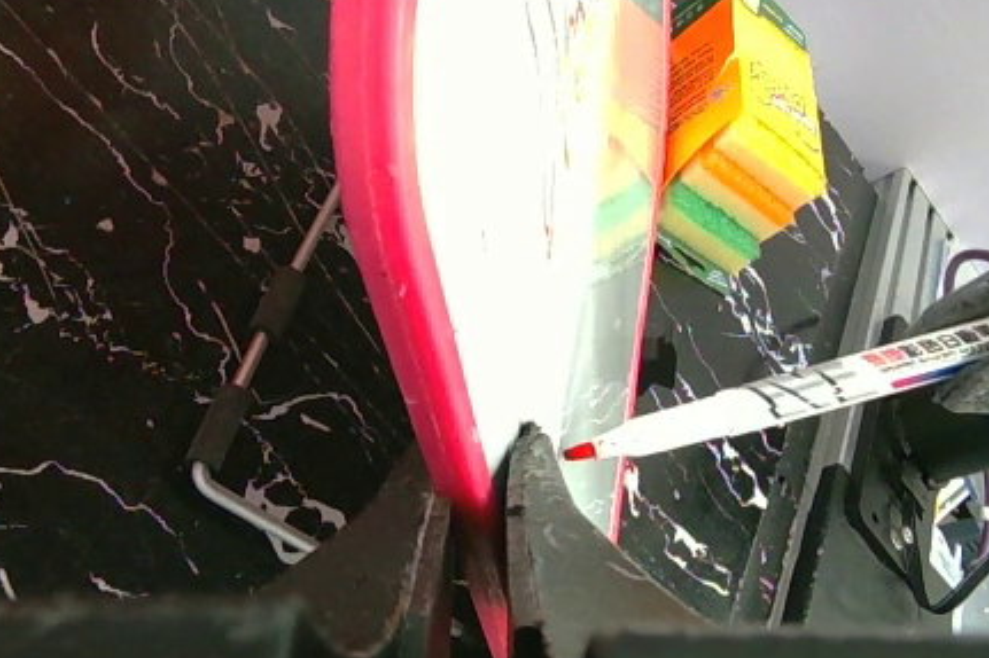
gripper has to go left to reach the slim red-and-white marker pen?
[1] Yes [2] No
[2] No

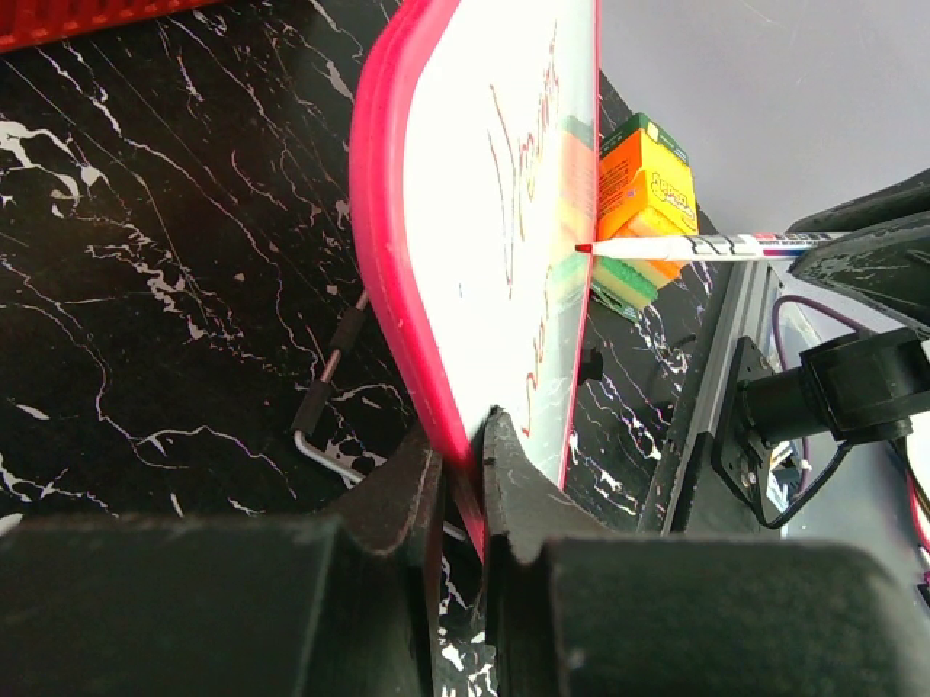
gripper has to go left to reach the marker?
[1] Yes [2] No
[2] No

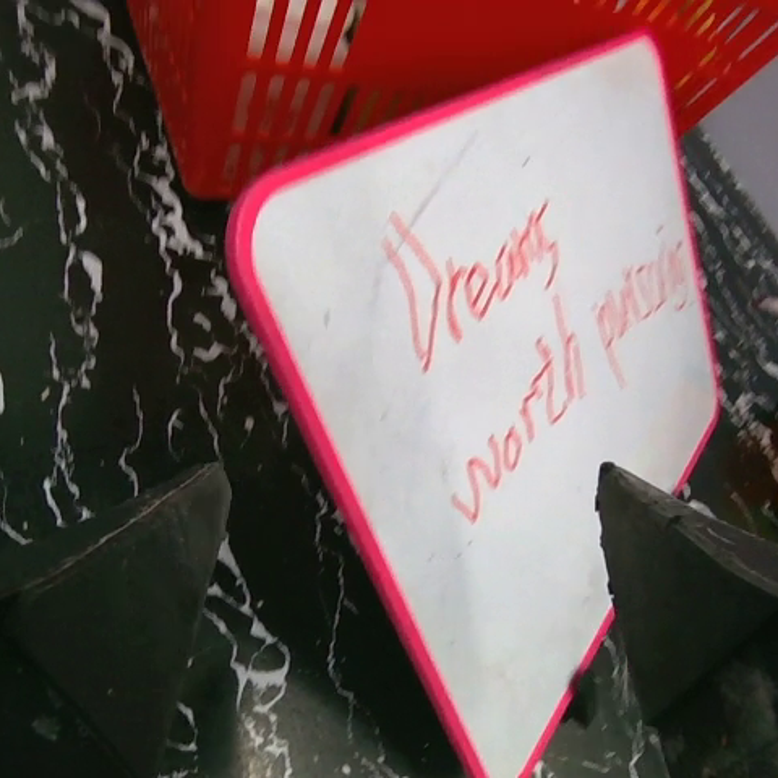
gripper has to go left to reach the whiteboard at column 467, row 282?
[1] Yes [2] No
[2] No

